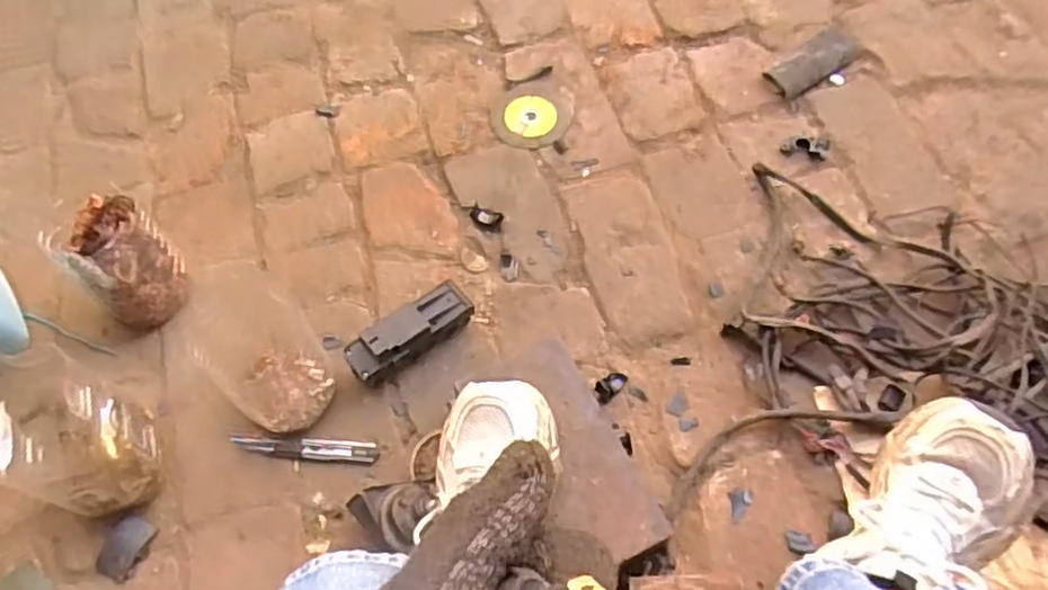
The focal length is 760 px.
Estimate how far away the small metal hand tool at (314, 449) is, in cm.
77.4
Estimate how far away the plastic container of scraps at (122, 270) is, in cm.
81.2
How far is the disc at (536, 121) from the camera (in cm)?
95.7
